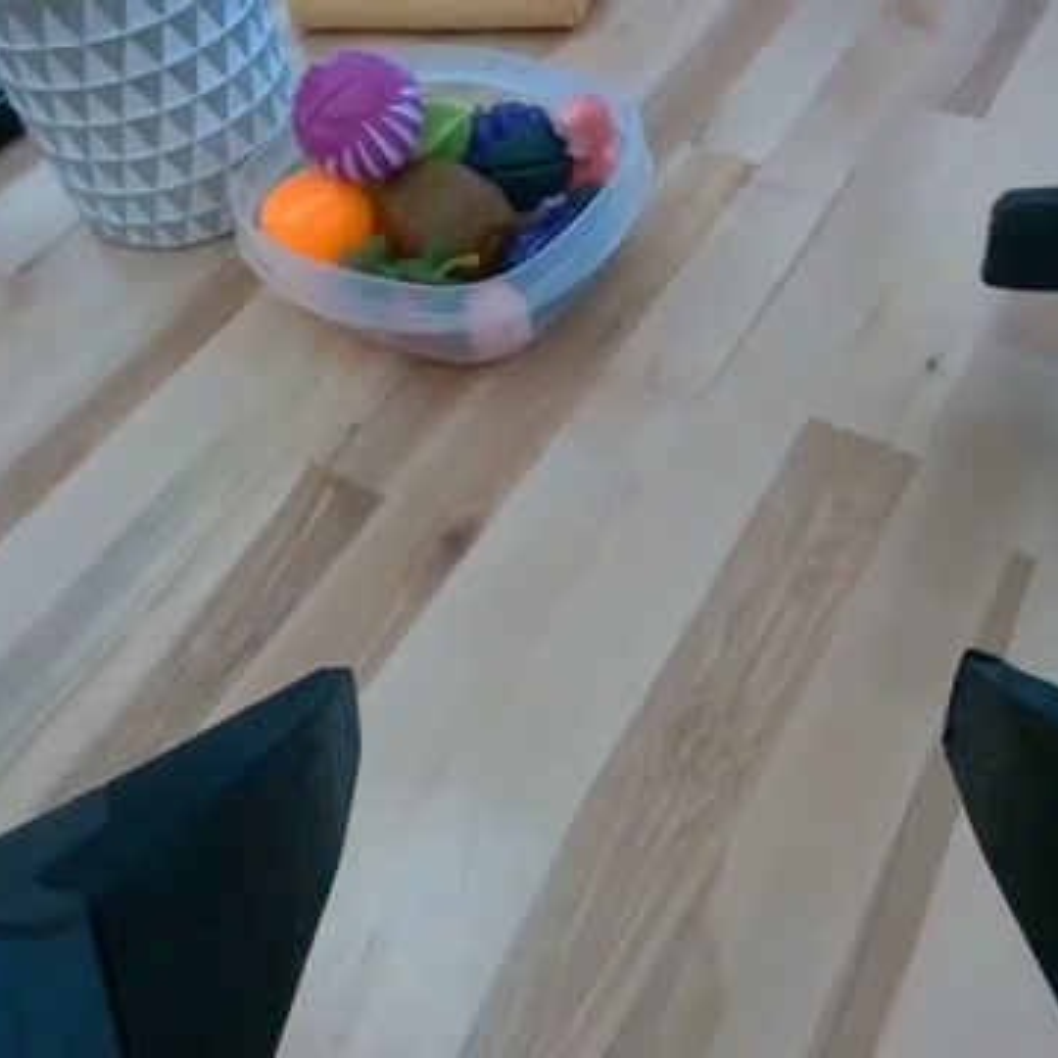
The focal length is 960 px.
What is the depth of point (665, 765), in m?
0.314
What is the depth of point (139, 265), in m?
0.482
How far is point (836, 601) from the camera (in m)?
0.342
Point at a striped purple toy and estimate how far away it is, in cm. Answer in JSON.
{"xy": [357, 92], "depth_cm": 39.3}
